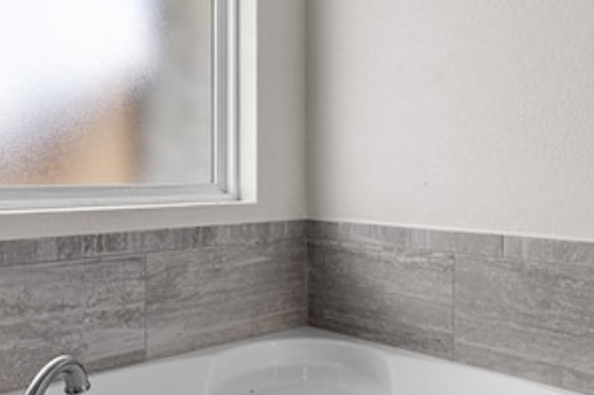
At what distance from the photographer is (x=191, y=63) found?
7.49ft

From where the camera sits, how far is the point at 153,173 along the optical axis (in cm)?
218

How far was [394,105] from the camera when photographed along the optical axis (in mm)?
2167

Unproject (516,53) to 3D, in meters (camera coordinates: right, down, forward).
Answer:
(0.56, -0.37, 1.87)

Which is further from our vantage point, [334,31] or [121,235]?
[334,31]

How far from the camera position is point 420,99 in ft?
6.88

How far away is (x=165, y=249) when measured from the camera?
6.67 feet

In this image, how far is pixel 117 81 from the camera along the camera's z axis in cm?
210

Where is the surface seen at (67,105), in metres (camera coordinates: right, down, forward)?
(-0.61, -0.25, 1.98)

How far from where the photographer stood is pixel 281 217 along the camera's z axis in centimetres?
235

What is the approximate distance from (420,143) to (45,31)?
106cm

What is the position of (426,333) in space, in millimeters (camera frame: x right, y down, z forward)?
(366, 383, 2096)

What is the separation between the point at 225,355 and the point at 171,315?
7.2 inches

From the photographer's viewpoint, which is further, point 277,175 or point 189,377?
point 277,175

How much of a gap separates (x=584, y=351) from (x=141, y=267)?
1.13 m

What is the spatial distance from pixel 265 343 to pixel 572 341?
2.77ft

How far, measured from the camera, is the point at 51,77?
6.37 feet

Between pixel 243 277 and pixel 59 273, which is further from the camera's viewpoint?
pixel 243 277

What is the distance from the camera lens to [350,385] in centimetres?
207

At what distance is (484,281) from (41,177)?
46.7 inches

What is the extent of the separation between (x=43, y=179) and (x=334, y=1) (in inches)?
40.7
